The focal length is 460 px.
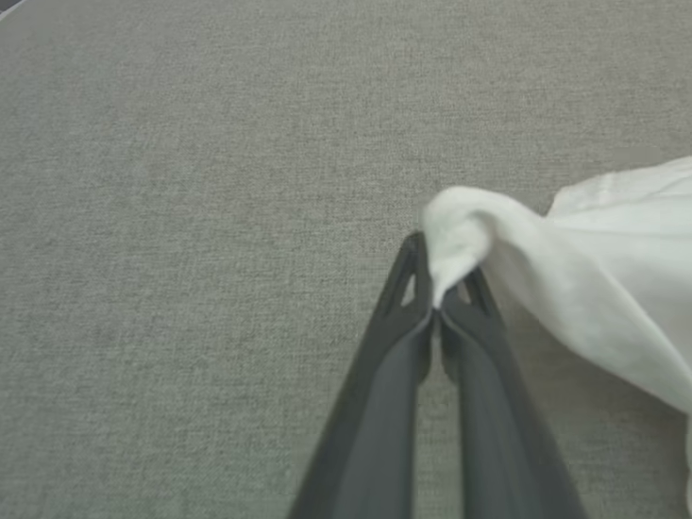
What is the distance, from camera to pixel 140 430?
15.2 centimetres

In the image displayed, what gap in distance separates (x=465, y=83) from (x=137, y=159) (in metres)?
0.15

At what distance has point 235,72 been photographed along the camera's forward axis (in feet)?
0.77

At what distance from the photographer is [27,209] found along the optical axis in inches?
8.17

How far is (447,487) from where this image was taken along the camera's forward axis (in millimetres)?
130

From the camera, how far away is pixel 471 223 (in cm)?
8.6

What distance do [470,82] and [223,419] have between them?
0.554 ft

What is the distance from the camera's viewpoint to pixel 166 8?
0.945 ft

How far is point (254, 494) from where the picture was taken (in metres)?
0.14

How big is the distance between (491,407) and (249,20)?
264mm

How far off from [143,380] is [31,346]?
0.04 m

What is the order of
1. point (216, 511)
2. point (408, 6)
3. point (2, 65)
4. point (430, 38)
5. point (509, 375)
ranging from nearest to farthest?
point (509, 375) → point (216, 511) → point (430, 38) → point (408, 6) → point (2, 65)

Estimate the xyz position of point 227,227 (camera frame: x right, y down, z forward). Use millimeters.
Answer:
(-44, -12, 182)

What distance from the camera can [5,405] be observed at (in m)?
0.16

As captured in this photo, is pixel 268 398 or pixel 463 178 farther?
pixel 463 178

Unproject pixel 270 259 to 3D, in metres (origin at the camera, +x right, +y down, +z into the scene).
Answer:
(-0.026, -0.001, 0.172)

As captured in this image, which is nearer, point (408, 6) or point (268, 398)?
point (268, 398)

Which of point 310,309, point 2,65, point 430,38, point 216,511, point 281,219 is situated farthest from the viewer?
point 2,65

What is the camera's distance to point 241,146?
20.4 cm

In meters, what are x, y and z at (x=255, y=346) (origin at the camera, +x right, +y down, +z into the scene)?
(-0.028, 0.028, 0.158)

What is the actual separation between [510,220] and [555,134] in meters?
0.12

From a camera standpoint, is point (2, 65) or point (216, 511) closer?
point (216, 511)

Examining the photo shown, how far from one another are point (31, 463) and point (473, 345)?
146 mm
